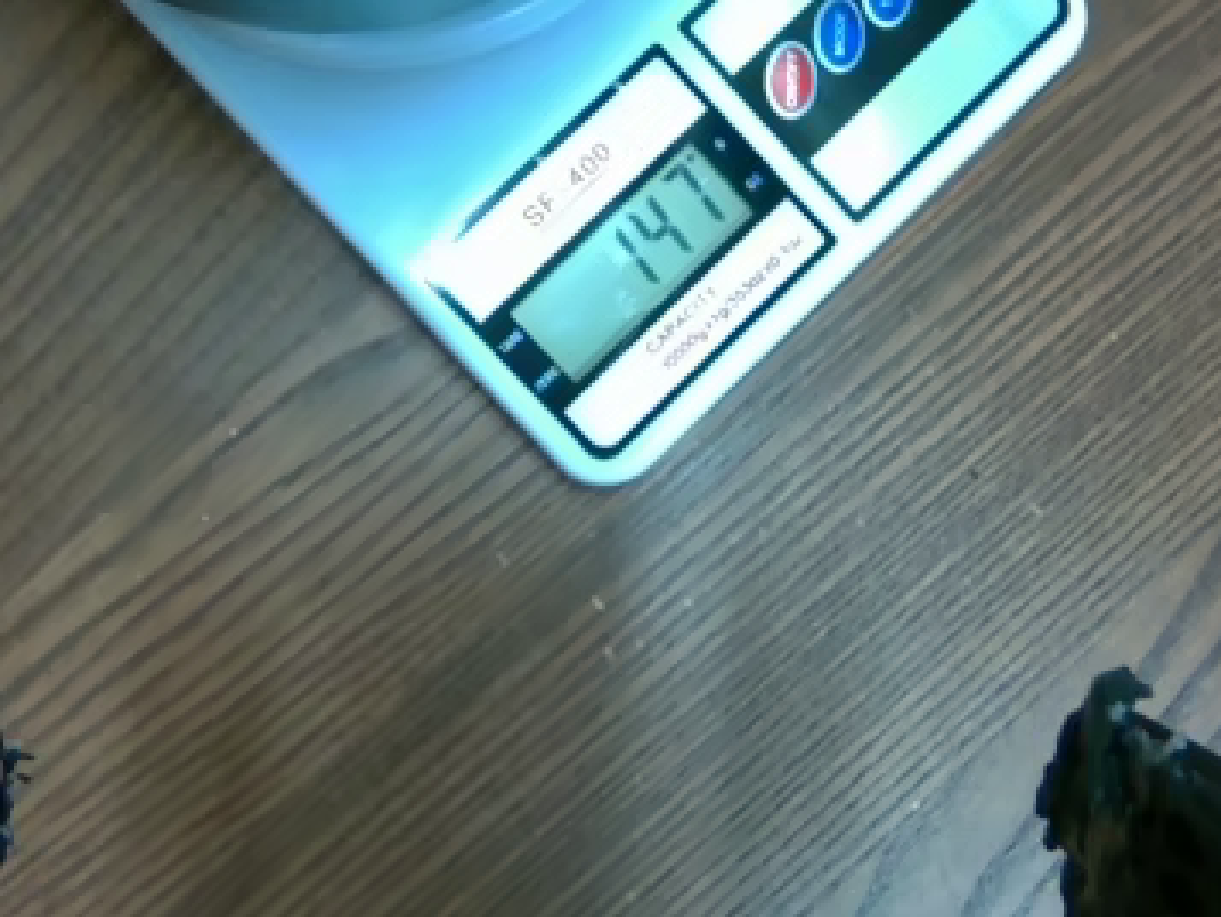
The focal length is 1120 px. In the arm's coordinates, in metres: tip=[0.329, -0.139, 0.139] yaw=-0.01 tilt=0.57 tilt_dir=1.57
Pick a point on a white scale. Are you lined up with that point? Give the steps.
White scale: pixel (613, 162)
Where the gripper would land: (544, 598)
Gap right in the picture ≈ 0.014 m
Gap up in the picture ≈ 0.090 m
Picture right, in the arm's axes = (cos(yaw), sin(yaw)) = (cos(-0.01), sin(-0.01)) = (1.000, -0.010)
Picture up, in the arm's axes = (-sin(yaw), cos(yaw)) = (0.010, 1.000)
Move = gap right * picture right + gap up * picture up = 0.014 * (1.000, -0.010) + 0.090 * (0.010, 1.000) = (0.015, 0.090) m
New position = tip + move = (0.329, -0.139) + (0.015, 0.090) = (0.344, -0.049) m
Length of the move = sqrt(0.015^2 + 0.090^2) = 0.091 m
Lined up (within 0.02 m)? 0.091 >= 0.02, so no
